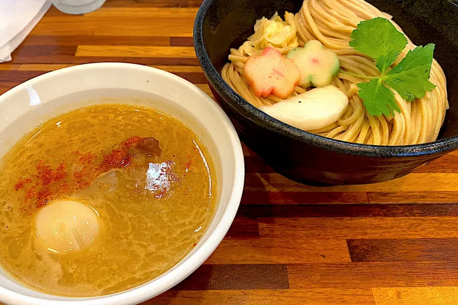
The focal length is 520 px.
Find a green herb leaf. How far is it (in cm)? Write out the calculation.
Position in the image: (396, 77)
Opposite edges: (373, 19), (399, 111)
Span in pixels = sqrt((399 - 373)**2 + (111 - 19)**2) = 96 px
Actual span ~ 6.8 cm
Depth = focal length * actual span / span in pixels = 520 * 6.8 / 96 = 36.8 cm
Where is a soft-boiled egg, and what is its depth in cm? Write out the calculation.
Position in the image: (67, 226)
Opposite edges: (35, 226), (98, 226)
Span in pixels = 98 - 35 = 63 px
Actual span ~ 3.9 cm
Depth = focal length * actual span / span in pixels = 520 * 3.9 / 63 = 32.2 cm
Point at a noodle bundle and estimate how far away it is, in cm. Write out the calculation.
Position in the image: (336, 38)
Opposite edges: (257, 21), (439, 127)
Span in pixels = sqrt((439 - 257)**2 + (127 - 21)**2) = 211 px
Actual span ~ 16.6 cm
Depth = focal length * actual span / span in pixels = 520 * 16.6 / 211 = 40.9 cm
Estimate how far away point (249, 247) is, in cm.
35.9
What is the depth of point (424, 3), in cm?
40.6
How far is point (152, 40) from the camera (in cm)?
52.2
